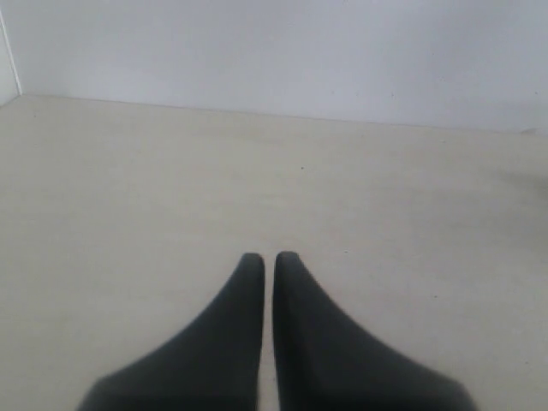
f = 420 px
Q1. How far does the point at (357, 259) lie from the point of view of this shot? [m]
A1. Around 0.413 metres.

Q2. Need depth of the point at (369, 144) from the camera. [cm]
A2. Around 63.8 centimetres.

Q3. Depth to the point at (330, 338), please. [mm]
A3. Around 72 millimetres.

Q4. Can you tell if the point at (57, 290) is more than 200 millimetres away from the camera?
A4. Yes.

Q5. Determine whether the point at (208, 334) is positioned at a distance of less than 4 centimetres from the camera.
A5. No.

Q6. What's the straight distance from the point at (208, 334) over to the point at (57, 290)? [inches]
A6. Around 13.3 inches.

